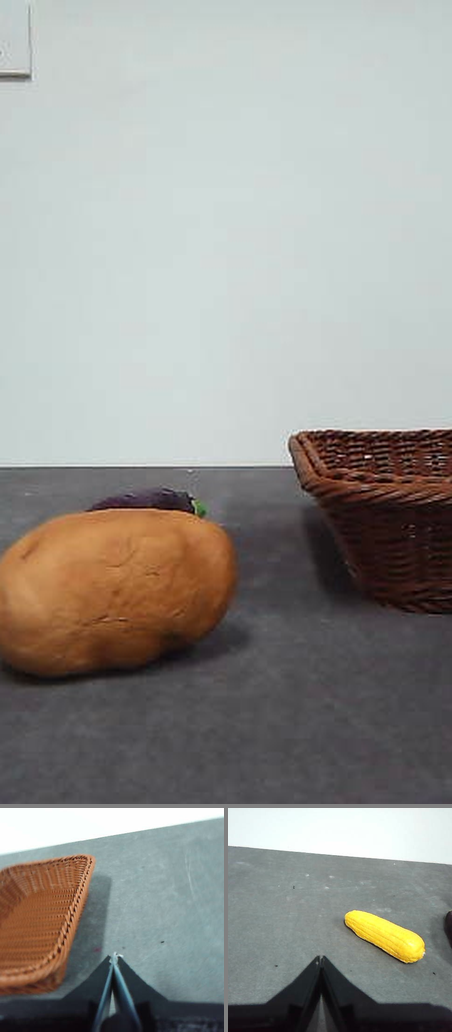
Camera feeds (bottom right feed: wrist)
camera to the corn cob at x=385, y=935 distance pls
(in centimeters) Tell me briefly.
30.9 centimetres.
Any idea how wide the corn cob at x=385, y=935 is (centimeters)? Tell me briefly.
4.3 centimetres
How long is it, the corn cob at x=385, y=935 (centimeters)? Tell me briefly.
That's around 13.4 centimetres.
